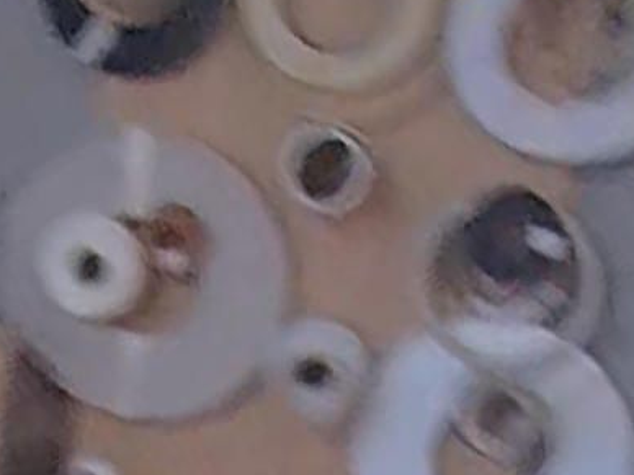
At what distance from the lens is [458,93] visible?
144.8 centimetres

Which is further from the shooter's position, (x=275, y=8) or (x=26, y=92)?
(x=26, y=92)

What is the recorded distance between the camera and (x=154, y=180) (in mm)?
1636

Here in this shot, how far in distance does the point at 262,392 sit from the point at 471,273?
326 mm

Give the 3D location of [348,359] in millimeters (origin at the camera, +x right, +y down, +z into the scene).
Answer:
(41, 160, 1483)

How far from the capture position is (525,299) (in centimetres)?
143.7

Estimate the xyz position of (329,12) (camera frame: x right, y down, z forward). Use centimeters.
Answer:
(1.6, -29.0, 144.4)

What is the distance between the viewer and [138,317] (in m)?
1.611

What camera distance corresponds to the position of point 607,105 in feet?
4.621

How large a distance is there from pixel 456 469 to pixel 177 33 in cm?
70.3

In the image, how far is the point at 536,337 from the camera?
145.6cm

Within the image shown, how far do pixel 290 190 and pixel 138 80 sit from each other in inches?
11.39

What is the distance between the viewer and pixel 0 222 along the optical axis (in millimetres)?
1678

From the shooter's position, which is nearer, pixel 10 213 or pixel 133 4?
pixel 133 4

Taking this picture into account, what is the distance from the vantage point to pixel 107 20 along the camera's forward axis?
1500mm

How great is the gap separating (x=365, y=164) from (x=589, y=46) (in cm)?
30.7

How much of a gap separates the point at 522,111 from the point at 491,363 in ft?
1.076

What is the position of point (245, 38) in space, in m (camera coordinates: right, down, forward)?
(-0.095, -0.267, 1.498)

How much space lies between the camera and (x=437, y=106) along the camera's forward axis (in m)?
1.466

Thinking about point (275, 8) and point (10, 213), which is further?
point (10, 213)

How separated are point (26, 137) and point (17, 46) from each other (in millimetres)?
135
